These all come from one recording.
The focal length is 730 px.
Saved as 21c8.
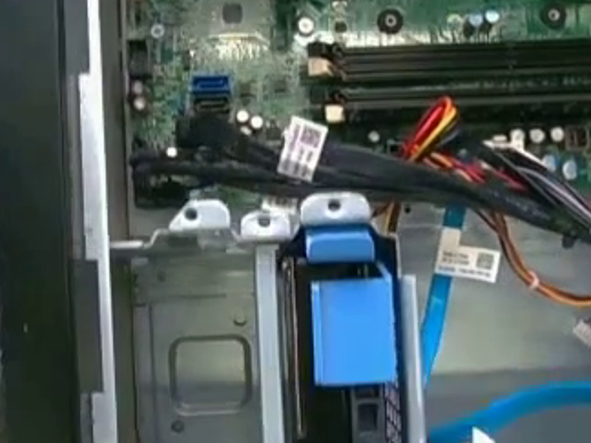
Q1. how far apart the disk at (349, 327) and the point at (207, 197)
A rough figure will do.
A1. 15cm

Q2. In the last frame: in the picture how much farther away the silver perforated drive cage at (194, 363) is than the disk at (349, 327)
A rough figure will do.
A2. 15cm

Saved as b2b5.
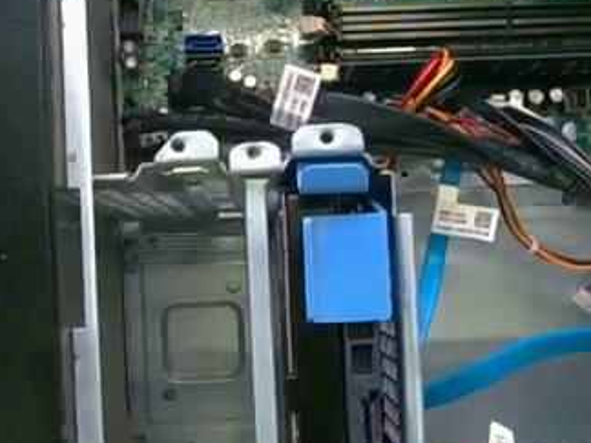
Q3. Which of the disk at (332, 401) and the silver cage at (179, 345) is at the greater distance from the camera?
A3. the silver cage

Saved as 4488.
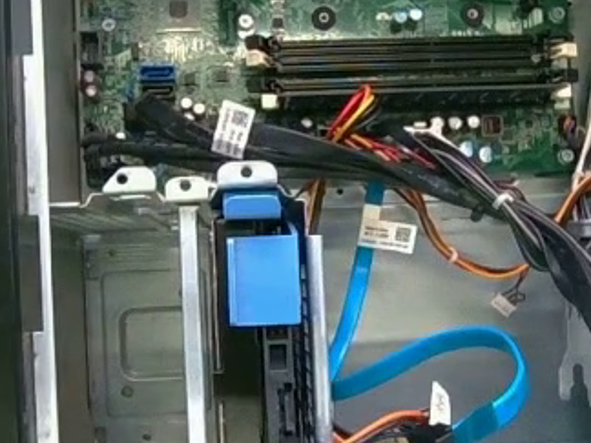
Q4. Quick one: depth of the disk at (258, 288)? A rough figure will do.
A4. 21cm

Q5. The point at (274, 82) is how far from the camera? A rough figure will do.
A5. 34cm

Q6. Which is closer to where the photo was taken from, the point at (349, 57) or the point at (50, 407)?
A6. the point at (50, 407)

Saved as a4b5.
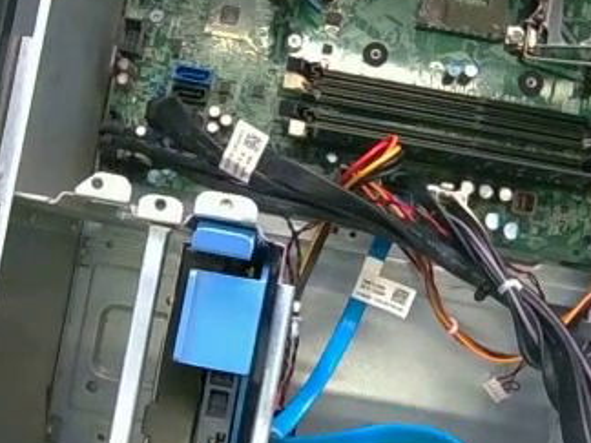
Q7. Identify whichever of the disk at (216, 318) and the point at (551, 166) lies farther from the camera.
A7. the point at (551, 166)

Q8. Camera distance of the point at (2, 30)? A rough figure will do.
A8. 18cm

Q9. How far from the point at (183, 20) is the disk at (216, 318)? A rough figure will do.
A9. 19cm

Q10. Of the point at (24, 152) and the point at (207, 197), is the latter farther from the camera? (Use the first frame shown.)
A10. yes

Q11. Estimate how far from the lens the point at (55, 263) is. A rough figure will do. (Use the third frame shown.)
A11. 30cm

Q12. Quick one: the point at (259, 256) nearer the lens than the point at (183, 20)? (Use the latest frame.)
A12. yes

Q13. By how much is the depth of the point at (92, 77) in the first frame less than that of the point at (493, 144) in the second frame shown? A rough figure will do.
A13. 9cm

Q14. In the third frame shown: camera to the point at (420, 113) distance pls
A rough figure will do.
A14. 36cm

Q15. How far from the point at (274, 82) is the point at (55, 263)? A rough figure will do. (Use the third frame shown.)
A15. 13cm

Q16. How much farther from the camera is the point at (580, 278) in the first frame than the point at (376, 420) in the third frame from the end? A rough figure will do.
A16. 16cm

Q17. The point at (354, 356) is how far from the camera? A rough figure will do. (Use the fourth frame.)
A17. 35cm

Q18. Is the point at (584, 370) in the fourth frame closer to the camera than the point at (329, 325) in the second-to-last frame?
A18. yes

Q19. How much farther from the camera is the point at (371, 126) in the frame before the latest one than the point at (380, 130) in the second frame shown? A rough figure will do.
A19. 8cm

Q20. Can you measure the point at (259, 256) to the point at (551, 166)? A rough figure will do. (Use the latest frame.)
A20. 18cm

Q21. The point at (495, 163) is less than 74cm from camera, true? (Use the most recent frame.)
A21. yes

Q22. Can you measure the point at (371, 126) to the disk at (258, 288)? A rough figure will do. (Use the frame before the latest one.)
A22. 14cm

